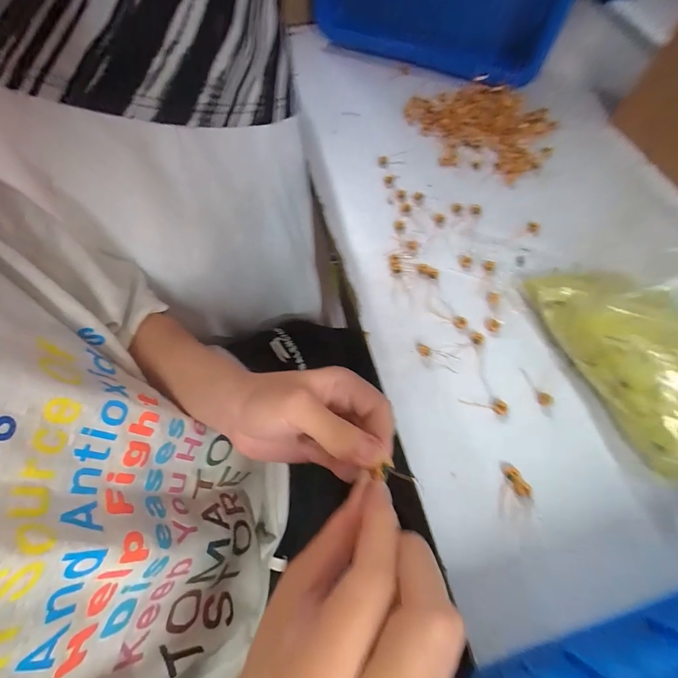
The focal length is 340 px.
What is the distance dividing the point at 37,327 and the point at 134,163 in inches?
6.87

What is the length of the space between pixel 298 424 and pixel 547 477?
0.216m

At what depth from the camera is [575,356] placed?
0.977 ft

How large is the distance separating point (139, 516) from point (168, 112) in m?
0.302

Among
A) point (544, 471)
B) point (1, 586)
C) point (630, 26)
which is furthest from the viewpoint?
point (630, 26)

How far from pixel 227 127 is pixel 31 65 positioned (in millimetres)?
135

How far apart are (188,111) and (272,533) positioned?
42.3 centimetres

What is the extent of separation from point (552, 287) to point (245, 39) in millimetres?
348

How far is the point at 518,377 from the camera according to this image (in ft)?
1.020

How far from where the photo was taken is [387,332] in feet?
1.111

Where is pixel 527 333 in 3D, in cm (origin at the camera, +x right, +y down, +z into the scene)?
(18.0, -0.5, 32.7)

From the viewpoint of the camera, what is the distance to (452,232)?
385mm

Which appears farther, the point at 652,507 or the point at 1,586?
the point at 652,507

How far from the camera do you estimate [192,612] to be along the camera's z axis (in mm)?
271

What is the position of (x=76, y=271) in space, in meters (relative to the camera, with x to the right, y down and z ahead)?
(-0.194, -0.050, 0.254)

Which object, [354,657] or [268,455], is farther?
[268,455]

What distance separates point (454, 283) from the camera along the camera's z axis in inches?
14.19

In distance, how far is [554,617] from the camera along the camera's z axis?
0.774ft

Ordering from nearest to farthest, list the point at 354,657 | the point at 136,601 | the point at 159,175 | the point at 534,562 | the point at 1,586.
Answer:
the point at 354,657 → the point at 1,586 → the point at 136,601 → the point at 534,562 → the point at 159,175

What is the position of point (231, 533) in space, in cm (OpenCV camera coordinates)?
(-9.3, 16.8, 29.6)

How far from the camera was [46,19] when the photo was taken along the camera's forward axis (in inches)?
8.82

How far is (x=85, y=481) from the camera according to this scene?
0.197m

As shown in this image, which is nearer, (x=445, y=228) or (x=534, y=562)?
(x=534, y=562)
